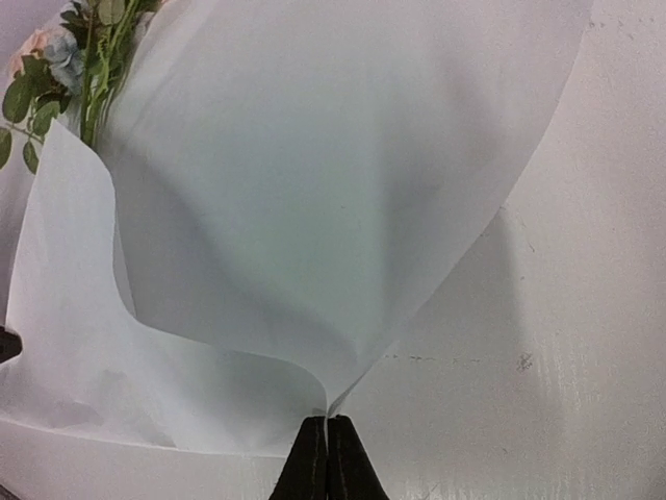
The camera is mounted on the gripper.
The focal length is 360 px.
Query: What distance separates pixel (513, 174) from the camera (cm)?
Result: 13.3
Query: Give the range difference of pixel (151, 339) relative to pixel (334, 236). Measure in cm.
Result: 2.3
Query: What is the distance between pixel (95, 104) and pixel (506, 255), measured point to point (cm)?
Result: 29.4
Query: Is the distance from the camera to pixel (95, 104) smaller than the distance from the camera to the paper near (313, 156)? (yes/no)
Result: no
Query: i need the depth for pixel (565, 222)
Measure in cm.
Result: 12.3
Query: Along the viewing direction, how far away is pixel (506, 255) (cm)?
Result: 12.9
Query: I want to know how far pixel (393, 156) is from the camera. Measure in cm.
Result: 15.2
